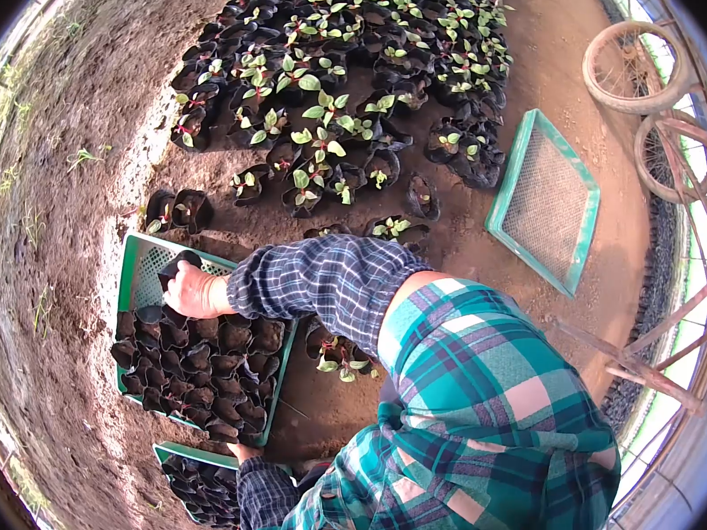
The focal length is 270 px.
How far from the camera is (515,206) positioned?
0.643 metres

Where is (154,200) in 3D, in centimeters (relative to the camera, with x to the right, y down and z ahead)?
(-40.4, -13.5, 43.8)

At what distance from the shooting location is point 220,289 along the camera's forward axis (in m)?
0.390

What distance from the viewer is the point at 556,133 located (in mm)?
605

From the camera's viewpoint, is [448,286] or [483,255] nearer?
[448,286]

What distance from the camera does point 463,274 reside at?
0.661 metres

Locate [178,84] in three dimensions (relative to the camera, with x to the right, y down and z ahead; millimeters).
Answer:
(-386, -406, 414)

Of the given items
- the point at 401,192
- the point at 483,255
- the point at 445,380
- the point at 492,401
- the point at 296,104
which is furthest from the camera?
the point at 483,255

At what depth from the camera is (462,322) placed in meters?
0.169

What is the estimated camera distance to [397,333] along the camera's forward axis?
0.657 ft

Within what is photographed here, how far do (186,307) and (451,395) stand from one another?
0.421 meters

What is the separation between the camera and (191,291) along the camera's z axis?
15.33 inches

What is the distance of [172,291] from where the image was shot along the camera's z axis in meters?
0.397

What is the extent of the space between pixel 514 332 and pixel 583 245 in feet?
3.009

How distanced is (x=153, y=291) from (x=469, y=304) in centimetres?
63.4

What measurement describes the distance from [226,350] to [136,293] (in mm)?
285

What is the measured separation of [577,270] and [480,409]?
90.7 centimetres

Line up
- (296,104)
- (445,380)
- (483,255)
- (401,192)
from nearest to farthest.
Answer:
1. (445,380)
2. (296,104)
3. (401,192)
4. (483,255)

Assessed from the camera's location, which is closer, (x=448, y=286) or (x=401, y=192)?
(x=448, y=286)

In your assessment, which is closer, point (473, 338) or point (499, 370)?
point (499, 370)

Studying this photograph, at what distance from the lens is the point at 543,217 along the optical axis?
2.227 ft

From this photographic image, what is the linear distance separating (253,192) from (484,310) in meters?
0.454

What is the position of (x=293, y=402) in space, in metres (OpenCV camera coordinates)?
(-0.149, 0.341, 0.607)
